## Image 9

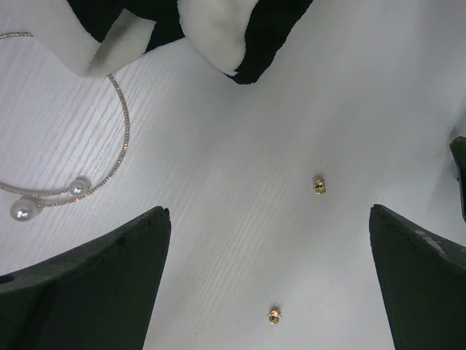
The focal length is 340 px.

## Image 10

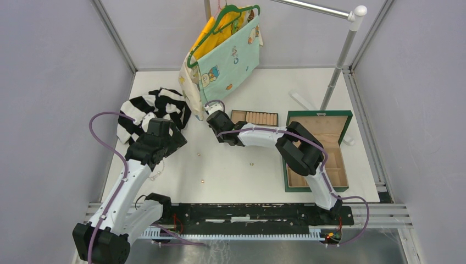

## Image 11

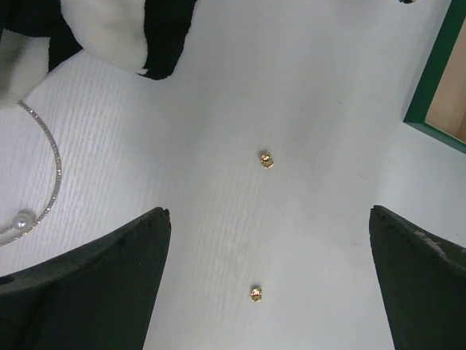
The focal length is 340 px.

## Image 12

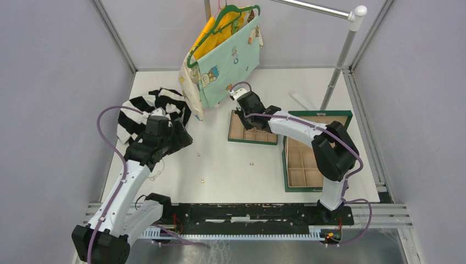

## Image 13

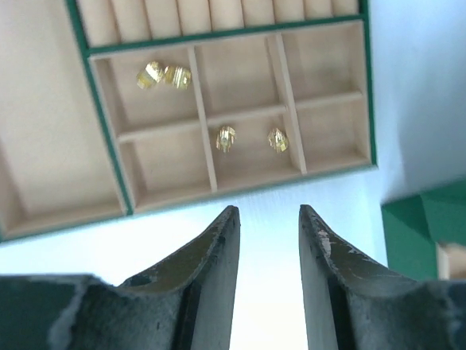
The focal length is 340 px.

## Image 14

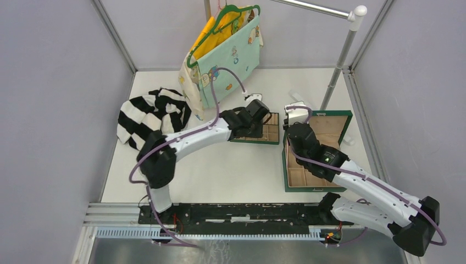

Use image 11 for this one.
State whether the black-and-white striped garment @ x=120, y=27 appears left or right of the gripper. left
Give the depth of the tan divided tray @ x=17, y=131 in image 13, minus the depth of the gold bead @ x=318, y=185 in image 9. -10.5 centimetres
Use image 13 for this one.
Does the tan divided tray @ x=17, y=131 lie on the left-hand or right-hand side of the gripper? left
